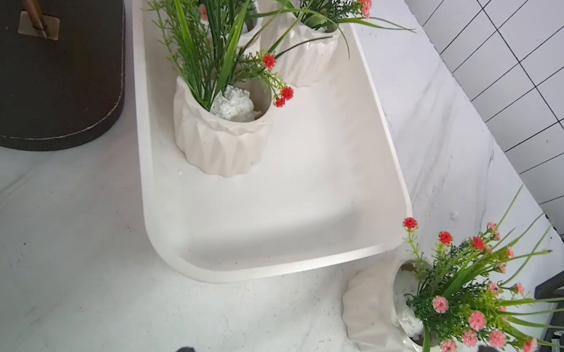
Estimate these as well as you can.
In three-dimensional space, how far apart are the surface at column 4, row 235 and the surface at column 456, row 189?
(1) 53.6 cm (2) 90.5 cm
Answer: 1
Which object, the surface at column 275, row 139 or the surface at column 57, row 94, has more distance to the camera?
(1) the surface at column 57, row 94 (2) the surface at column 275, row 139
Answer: 2
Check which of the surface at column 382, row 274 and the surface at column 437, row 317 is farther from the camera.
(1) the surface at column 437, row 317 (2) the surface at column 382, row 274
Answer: 2
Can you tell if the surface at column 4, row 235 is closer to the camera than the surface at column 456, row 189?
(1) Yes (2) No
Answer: 1
